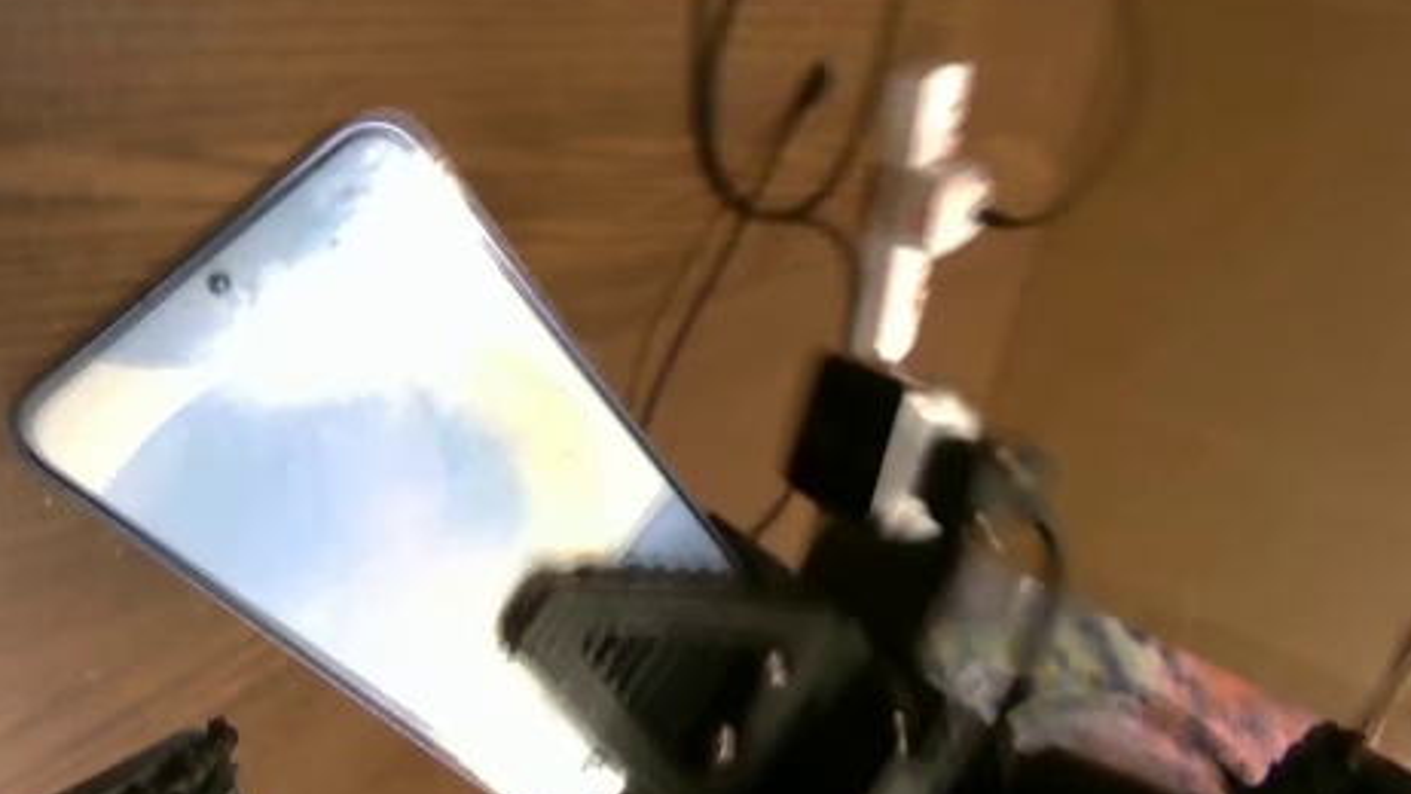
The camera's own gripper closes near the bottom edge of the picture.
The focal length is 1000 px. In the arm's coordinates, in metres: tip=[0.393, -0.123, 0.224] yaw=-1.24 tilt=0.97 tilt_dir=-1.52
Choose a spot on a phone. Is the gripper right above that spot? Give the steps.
Phone: pixel (337, 422)
Going straight down, the gripper lands at: (109, 382)
Gap right in the picture ≈ 0.024 m
Gap up in the picture ≈ -0.017 m
Picture right, in the arm's axes = (cos(yaw), sin(yaw)) = (cos(-1.24), sin(-1.24)) = (0.325, -0.946)
Picture up, in the arm's axes = (-sin(yaw), cos(yaw)) = (0.946, 0.325)
Move = gap right × picture right + gap up × picture up = 0.024 × (0.325, -0.946) + (-0.017) × (0.946, 0.325) = (-0.008, -0.028) m
New position = tip + move = (0.393, -0.123) + (-0.008, -0.028) = (0.385, -0.151) m
Distance to move = √((-0.008)² + (-0.028)²) = 0.029 m
Lined up (within 0.02 m)? 0.029 ≥ 0.02, so no
